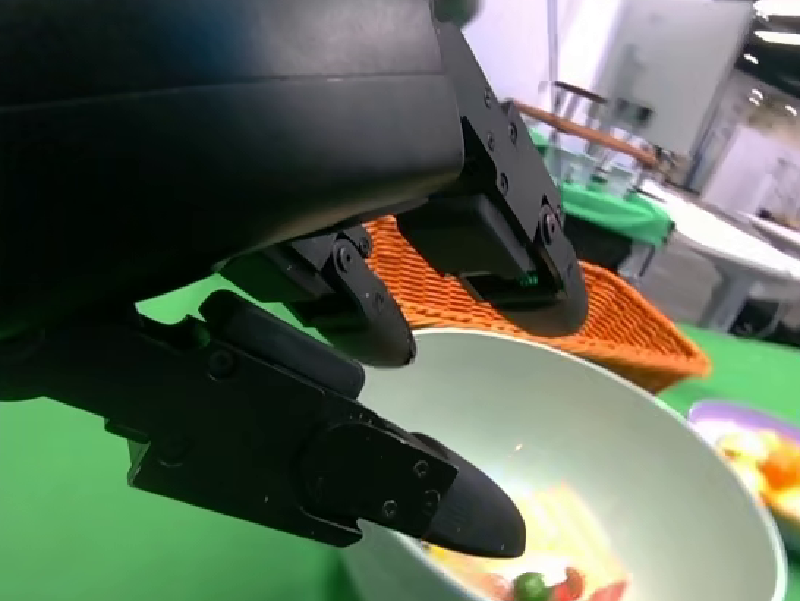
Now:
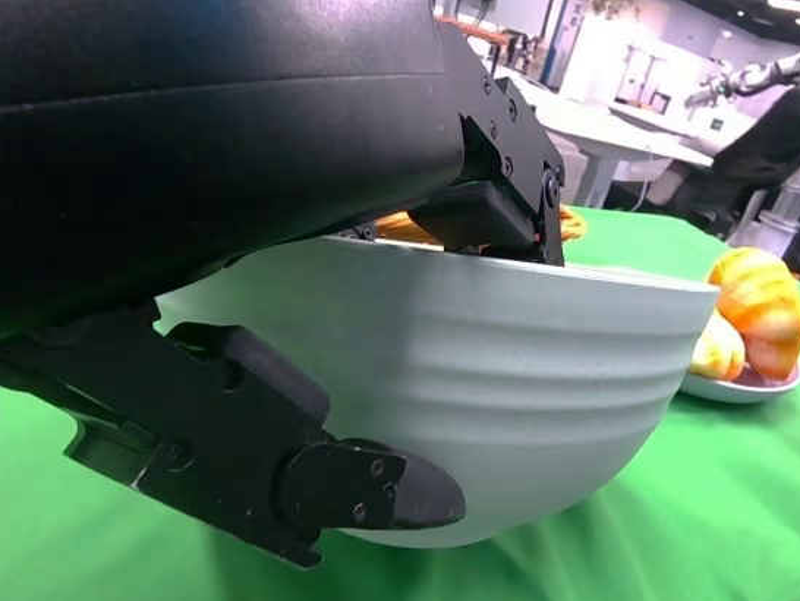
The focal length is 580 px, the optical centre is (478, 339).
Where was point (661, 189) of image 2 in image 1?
[797, 314]
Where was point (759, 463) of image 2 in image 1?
out of view
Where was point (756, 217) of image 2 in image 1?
out of view
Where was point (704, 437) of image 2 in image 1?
out of view
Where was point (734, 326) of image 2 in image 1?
out of view
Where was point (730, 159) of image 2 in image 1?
out of view
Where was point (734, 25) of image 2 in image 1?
out of view
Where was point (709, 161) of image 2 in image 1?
out of view
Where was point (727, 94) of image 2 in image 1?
out of view
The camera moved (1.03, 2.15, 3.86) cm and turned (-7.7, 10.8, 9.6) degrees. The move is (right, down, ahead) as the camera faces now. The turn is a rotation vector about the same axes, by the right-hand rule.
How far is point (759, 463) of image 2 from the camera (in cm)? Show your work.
Match in image 1: out of view, so can't triangulate
Estimated depth ≈ 37.1 cm
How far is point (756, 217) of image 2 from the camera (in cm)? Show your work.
Match in image 1: out of view, so can't triangulate
Estimated depth ≈ 272.7 cm
